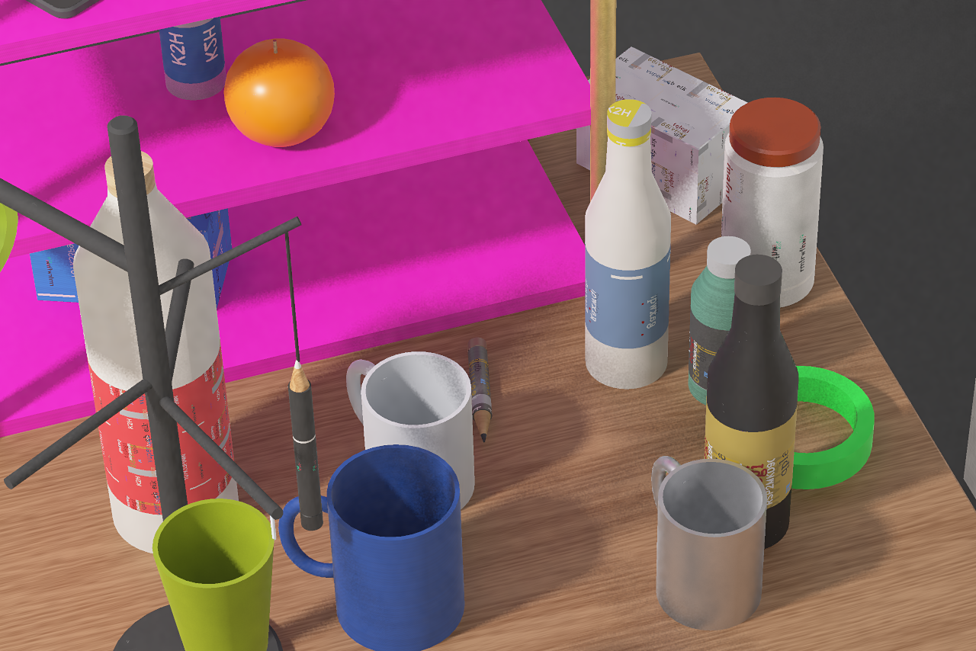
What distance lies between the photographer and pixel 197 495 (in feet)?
6.594

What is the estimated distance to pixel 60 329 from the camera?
2.191 metres

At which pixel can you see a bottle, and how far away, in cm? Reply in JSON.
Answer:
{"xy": [756, 391], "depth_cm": 193.3}

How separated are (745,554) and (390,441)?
0.832ft

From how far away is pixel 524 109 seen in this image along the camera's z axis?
6.915ft

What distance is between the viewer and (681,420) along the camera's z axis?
83.71 inches

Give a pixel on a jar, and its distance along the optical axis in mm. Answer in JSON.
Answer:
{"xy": [775, 187], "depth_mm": 2123}

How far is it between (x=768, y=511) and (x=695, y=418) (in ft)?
0.455

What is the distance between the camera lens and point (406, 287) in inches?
87.22

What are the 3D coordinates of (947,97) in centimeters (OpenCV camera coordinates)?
(51.8, -25.7, 335.9)

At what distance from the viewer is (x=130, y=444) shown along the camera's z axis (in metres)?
1.973

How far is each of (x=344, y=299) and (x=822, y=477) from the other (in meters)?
0.387

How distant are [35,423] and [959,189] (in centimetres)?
140.8

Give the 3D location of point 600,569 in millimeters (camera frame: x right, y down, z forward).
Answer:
(76, 166, 2023)

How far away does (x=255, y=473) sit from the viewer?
209.7 cm

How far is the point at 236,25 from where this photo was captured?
2.188 meters

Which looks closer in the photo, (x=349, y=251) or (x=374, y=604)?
(x=374, y=604)

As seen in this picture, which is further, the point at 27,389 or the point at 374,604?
the point at 27,389

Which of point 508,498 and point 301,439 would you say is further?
point 508,498
